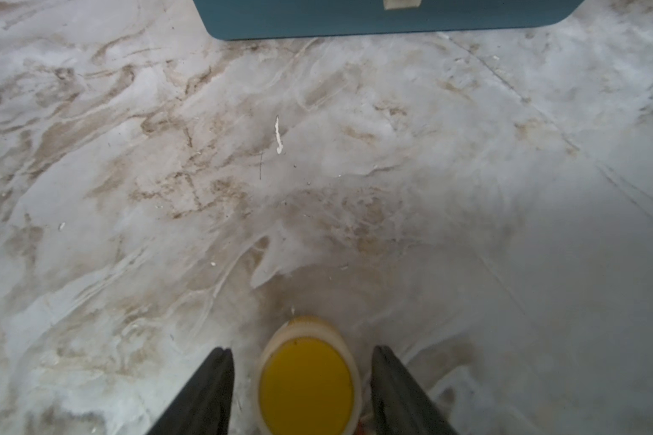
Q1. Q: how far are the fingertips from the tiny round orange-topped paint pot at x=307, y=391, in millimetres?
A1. 8mm.

